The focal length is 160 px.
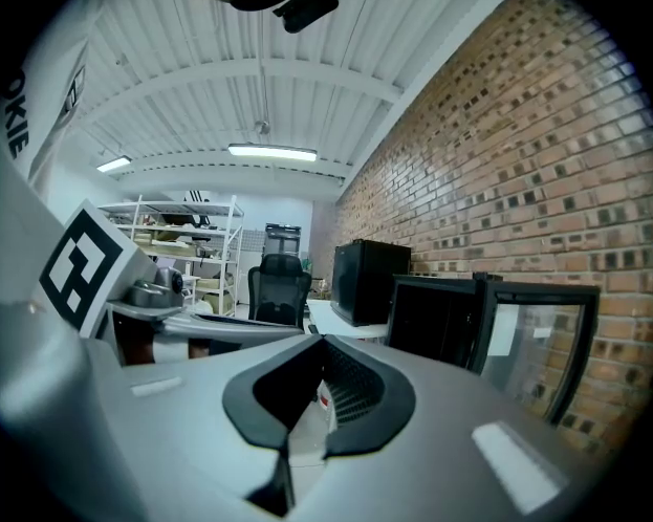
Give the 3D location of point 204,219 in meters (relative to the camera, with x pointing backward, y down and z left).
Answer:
(-4.421, -1.373, 4.069)

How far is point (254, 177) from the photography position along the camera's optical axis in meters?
2.592

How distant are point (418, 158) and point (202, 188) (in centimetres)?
362.0

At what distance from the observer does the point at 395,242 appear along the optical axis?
1140 millimetres

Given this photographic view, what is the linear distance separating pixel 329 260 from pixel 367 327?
2.479 metres

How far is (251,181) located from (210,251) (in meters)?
1.453

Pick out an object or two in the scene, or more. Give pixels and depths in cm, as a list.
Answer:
- fridge (440, 314): 56.5 cm

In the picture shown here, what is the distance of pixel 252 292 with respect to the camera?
1.116m

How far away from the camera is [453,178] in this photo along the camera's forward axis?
0.629 metres

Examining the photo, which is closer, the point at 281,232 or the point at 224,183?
the point at 224,183

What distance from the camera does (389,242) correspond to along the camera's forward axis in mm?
1221

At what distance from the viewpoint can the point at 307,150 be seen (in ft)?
5.577

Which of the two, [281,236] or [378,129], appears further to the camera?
[281,236]

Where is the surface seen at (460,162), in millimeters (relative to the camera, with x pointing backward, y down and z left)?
(-569, -488, -674)

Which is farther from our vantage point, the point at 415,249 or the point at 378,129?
the point at 378,129

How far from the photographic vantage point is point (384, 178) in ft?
4.380

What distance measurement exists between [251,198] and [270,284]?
393.4 centimetres

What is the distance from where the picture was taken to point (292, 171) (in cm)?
273.4
